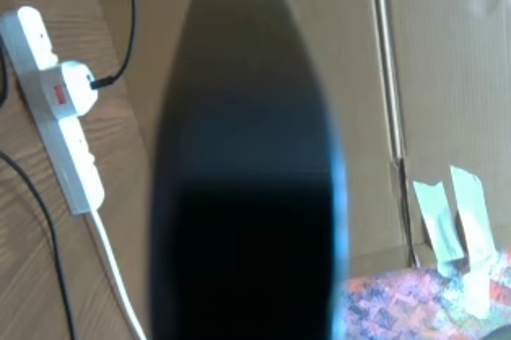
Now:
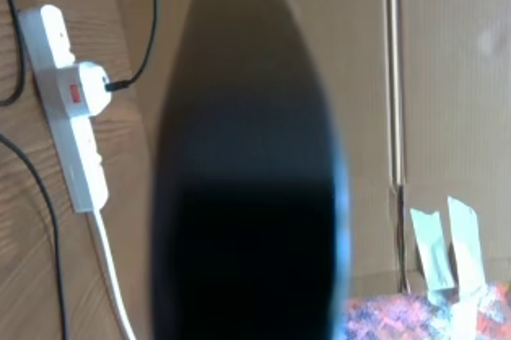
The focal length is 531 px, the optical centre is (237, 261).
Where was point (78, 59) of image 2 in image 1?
[61, 59]
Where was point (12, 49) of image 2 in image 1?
out of view
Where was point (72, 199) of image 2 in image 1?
[68, 201]
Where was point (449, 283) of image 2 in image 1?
[459, 254]
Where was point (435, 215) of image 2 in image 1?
[438, 186]
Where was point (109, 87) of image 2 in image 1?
[95, 84]
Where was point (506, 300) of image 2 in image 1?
out of view
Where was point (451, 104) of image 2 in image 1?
[446, 72]
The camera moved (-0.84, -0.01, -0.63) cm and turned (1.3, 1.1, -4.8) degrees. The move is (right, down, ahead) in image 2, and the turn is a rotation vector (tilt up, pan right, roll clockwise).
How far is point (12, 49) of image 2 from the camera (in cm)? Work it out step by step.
Match in image 1: out of view, so can't triangulate
Estimated depth ≈ 47.4 cm
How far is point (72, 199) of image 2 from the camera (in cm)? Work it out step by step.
Match in image 1: (68, 201)
Lens distortion: small
With the camera's turn undone = (68, 201) rotated by (-1.3, -1.1, 4.8) degrees = (62, 198)
Shift in x = 62 - 72 = -10 px
Pixels from centre = 62 - 237 = -175 px
Depth = (focal length × move right - pixels from centre × move ahead) / shift = (531 × (-0.84) - (-175) × (-0.63)) / (-10) = (-446.04 - 110.25) / (-10) = -556.29 / (-10) = 55.6 cm
